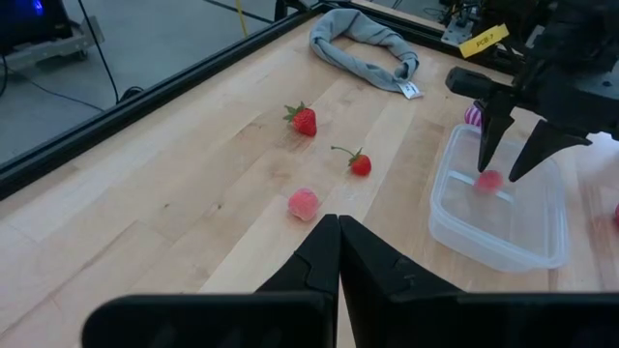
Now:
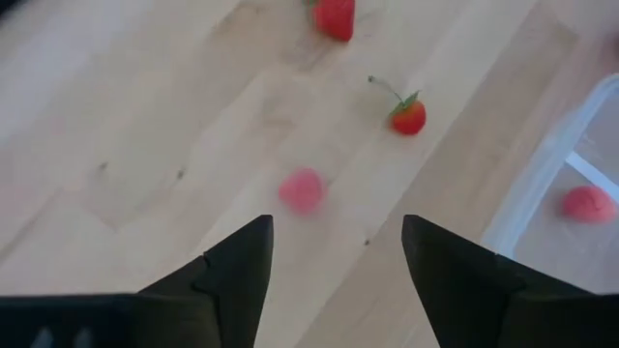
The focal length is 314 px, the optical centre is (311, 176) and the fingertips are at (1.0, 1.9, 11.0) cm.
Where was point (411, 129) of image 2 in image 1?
[364, 170]
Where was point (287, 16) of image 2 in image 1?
[277, 128]
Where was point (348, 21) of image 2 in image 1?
[313, 124]
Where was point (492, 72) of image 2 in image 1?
[402, 144]
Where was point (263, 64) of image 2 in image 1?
[265, 150]
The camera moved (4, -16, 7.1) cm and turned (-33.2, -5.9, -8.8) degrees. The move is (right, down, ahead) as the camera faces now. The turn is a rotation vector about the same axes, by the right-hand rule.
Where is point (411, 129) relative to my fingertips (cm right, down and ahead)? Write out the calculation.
In image 1: (364, 170)
Lens distortion: small
With the camera's turn undone = (364, 170) rotated by (33.2, 5.9, 8.8) degrees = (430, -26)
Shift in y = -26 - 129 = -155 px
Pixels from centre = -26 - 176 = -202 px
Depth = (focal length * move down - pixels from centre * move ahead) / shift = (314 * (-16) - (-202) * 7.1) / (-155) = (-5024 - (-1434.2)) / (-155) = -3589.8 / (-155) = 23.2 cm
Right of the camera = (x - centre x) * depth / focal length = (411 - 311) * 23.2 / 314 = 7.4 cm
Down from the camera = (y - centre y) * depth / focal length = (129 - 176) * 23.2 / 314 = -3.5 cm
Offset = (right, down, depth) - fingertips = (7.4, -3.5, 23.2) - (1.0, 1.9, 11.0) = (6.4, -5.4, 12.2) cm
Would closing now pinch that exact spot? no
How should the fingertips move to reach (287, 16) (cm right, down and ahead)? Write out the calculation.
In image 1: (277, 128)
Lens distortion: small
With the camera's turn undone = (277, 128) rotated by (33.2, 5.9, 8.8) degrees = (332, -108)
Shift in y = -108 - 16 = -124 px
Pixels from centre = -108 - 176 = -284 px
Depth = (focal length * move down - pixels from centre * move ahead) / shift = (314 * (-16) - (-284) * 7.1) / (-124) = (-5024 - (-2016.4)) / (-124) = -3007.6 / (-124) = 24.3 cm
Right of the camera = (x - centre x) * depth / focal length = (287 - 311) * 24.3 / 314 = -1.9 cm
Down from the camera = (y - centre y) * depth / focal length = (16 - 176) * 24.3 / 314 = -12.4 cm
Offset = (right, down, depth) - fingertips = (-1.9, -12.4, 24.3) - (1.0, 1.9, 11.0) = (-2.9, -14.3, 13.3) cm
Would closing now pinch that exact spot? no
